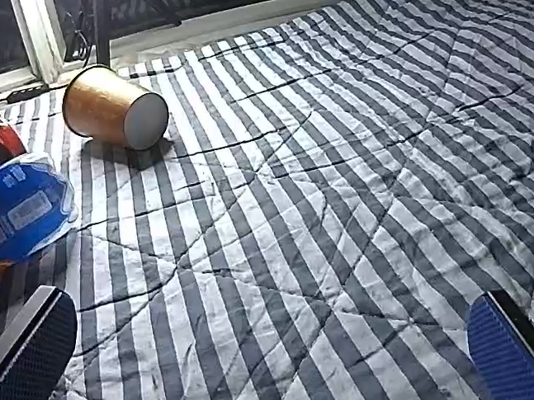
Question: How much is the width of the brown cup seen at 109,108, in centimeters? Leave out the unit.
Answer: 6

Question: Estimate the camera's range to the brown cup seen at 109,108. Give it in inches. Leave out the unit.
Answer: 17

